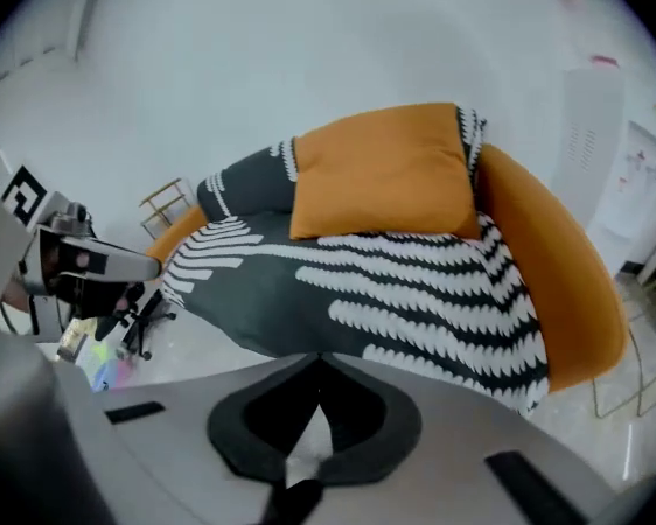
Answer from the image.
### Which is closer to the camera if you compare the blanket near (x=395, y=279) and the spot at pixel (x=168, y=203)?
The blanket near (x=395, y=279), by the look of it.

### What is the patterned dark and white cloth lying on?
The patterned cloth is draped over an orange sofa.

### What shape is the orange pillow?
Roughly rectangular

### I'd like to know which is nearer the camera: the spot at pixel (x=321, y=338) or the spot at pixel (x=372, y=235).
Pretty sure it's the spot at pixel (x=321, y=338).

### How far are the spot at pixel (x=209, y=305) and the blanket near (x=395, y=279) from each other?
Roughly 57.0 centimeters.

### Tell me the distance between the camera and the spot at pixel (x=375, y=156).
Roughly 38.5 centimeters.

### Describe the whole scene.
A wide, distorted view shows an orange sofa with a dark grey and white patterned cloth over it and an orange pillow on top. The wall behind is pale and the floor is light and shiny. Parts of the gripper fill the bottom of the view, and a mechanical device with a black and white square marker is at the left.

